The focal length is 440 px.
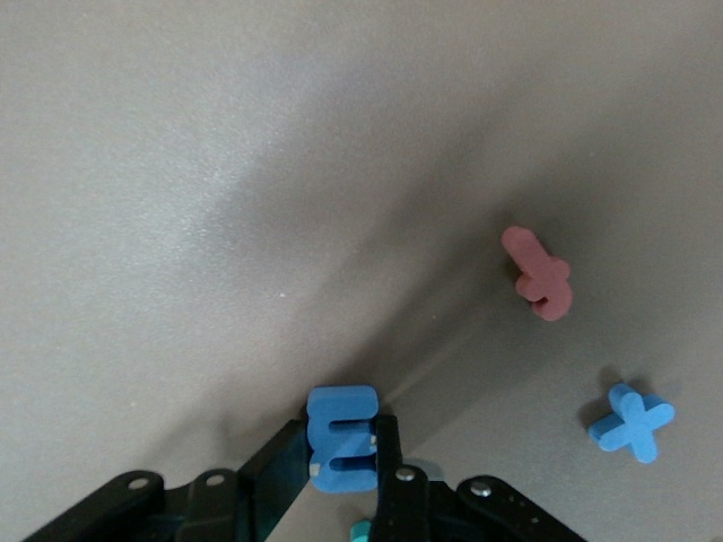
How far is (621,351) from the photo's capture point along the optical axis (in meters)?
0.162

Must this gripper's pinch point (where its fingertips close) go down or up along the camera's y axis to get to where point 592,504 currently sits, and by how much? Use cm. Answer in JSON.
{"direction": "down", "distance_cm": 2.8}

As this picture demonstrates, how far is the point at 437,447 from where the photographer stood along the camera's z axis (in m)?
0.162

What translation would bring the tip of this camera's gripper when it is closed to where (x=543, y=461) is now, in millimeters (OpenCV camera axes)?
(79, 9, 2)

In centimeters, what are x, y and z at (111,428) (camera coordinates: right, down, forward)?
(-8.8, 5.3, 15.1)

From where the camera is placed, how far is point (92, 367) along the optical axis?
147mm

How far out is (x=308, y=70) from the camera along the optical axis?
13.8 cm

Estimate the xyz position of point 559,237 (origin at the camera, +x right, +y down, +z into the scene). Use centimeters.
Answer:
(6.8, -1.3, 15.3)

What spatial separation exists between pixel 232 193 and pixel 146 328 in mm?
54

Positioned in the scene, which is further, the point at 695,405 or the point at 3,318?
the point at 695,405

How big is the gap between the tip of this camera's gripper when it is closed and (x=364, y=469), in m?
0.018

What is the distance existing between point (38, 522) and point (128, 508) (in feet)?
0.286

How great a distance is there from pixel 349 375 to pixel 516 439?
0.225ft

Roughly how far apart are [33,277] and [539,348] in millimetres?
175

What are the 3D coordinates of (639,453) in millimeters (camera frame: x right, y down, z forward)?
(102, 66, 162)

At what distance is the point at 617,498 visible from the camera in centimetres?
17.2

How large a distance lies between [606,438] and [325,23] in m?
0.174

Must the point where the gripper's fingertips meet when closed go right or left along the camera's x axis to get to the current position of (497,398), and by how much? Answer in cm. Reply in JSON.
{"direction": "right", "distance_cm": 5.9}

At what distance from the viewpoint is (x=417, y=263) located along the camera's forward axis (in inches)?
5.92

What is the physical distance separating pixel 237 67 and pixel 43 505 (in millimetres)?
165

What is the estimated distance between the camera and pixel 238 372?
15.2 centimetres

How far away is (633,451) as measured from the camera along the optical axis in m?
0.162

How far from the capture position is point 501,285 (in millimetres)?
154
